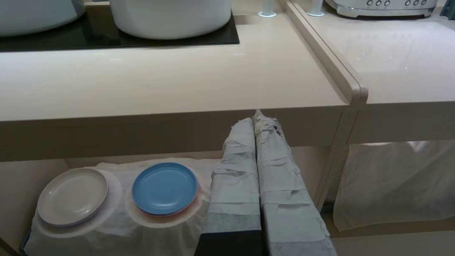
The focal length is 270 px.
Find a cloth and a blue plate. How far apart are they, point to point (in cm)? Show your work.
Cloth: at (412, 180), depth ≈ 78.7 cm
Blue plate: at (164, 189), depth ≈ 83.3 cm
Gap across the image ≈ 74.0 cm
Depth gap = 83.3 - 78.7 = 4.6 cm
Straight-line distance = √(gap across the image² + depth gap²) = √(74.0² + 4.6²) = 74.1 cm
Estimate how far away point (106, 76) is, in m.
0.536
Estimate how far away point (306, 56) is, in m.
0.600
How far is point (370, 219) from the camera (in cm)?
83.2
